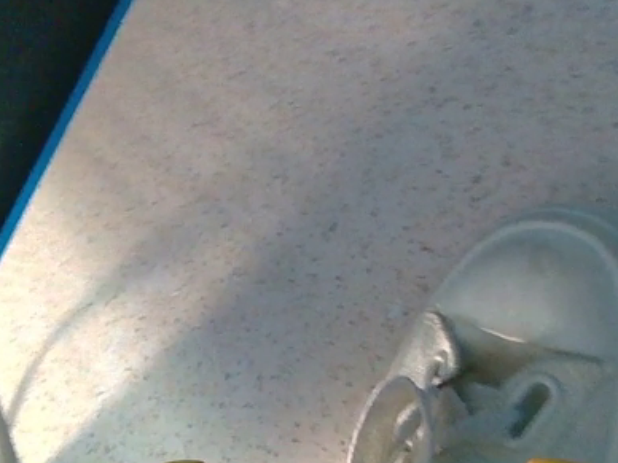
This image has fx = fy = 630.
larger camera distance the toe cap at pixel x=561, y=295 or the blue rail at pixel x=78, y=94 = blue rail
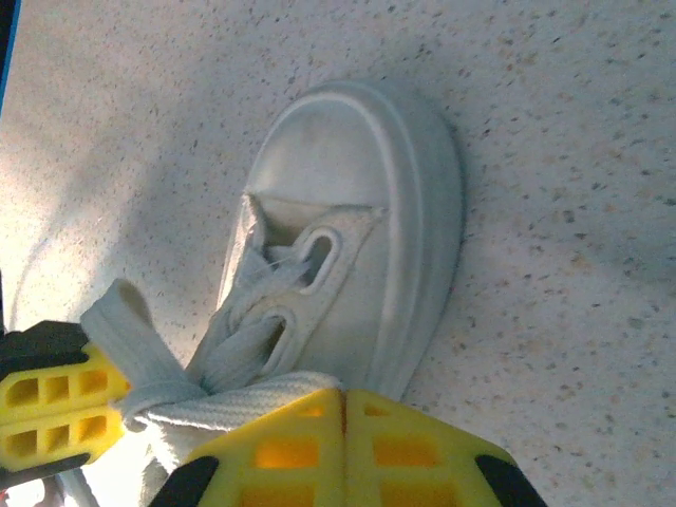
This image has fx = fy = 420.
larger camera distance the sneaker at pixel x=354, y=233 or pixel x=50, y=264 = pixel x=50, y=264
